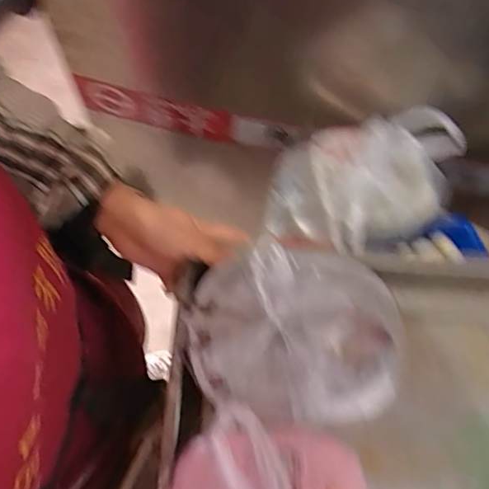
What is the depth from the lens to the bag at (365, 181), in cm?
53.8
